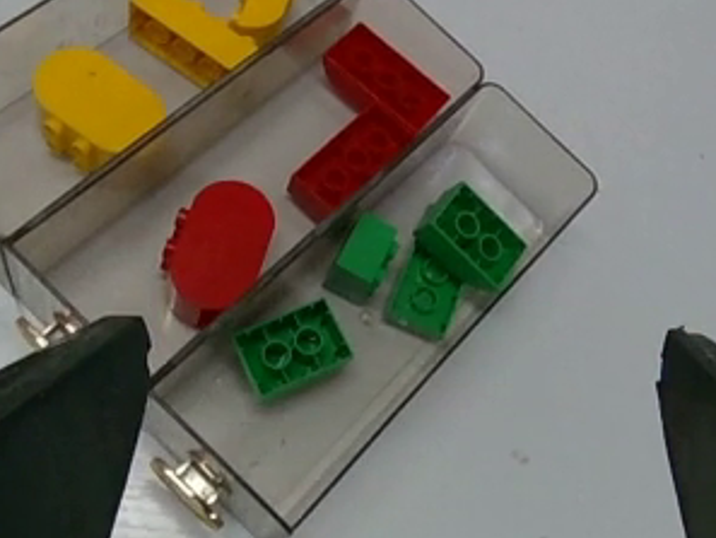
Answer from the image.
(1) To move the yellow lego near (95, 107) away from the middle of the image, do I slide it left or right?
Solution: Left
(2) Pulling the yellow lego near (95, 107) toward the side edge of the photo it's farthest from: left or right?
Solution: Right
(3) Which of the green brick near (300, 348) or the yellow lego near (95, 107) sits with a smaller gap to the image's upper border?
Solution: The yellow lego
